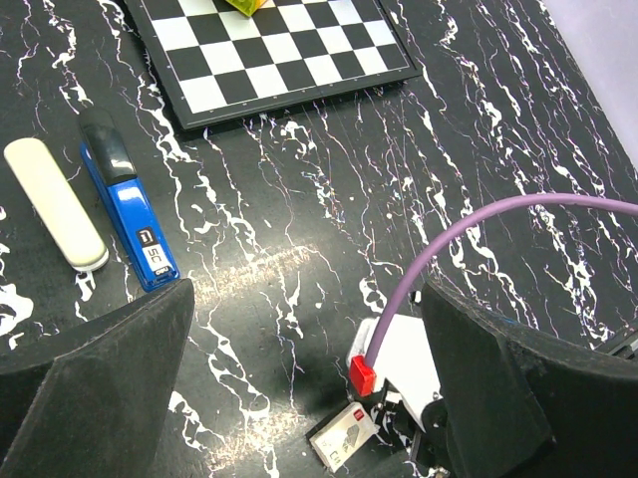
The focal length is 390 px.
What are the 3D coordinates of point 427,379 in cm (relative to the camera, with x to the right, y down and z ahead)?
(7.7, 9.2, 26.0)

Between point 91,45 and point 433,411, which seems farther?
point 91,45

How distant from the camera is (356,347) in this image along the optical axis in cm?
26.7

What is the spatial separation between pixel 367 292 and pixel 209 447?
20.5 cm

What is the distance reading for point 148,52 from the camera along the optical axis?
394 millimetres

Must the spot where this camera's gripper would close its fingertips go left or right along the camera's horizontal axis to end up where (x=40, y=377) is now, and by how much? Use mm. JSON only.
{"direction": "left", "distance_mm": 44}

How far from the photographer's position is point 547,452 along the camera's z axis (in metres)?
0.07

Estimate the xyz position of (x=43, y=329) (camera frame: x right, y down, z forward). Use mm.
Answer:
(-209, 68, 301)

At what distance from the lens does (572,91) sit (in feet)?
2.12

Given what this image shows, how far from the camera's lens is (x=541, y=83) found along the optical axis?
0.62 meters

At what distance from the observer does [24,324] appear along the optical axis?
298mm

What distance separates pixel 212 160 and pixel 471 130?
13.96 inches

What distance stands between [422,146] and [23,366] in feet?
1.60

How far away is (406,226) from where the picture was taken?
0.45 meters

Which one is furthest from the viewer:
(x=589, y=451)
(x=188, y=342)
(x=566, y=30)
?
(x=566, y=30)

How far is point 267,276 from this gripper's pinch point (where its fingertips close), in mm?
231

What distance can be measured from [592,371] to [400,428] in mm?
359

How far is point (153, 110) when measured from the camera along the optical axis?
0.38 meters

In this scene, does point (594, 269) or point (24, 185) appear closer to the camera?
point (24, 185)

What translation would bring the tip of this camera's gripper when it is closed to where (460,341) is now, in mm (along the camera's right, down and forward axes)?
(45, 10, -37)

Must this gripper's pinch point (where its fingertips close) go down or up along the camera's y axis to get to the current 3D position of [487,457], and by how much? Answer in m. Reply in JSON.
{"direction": "down", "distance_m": 0.035}

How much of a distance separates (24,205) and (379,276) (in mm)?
333

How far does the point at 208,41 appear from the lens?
0.40 meters

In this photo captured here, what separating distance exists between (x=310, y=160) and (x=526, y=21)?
20.37 inches

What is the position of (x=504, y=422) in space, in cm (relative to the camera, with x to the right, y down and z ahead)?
(4.4, 4.1, 8.7)

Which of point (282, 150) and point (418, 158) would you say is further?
point (418, 158)

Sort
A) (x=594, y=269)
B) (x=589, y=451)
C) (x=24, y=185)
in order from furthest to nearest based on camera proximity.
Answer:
1. (x=594, y=269)
2. (x=24, y=185)
3. (x=589, y=451)
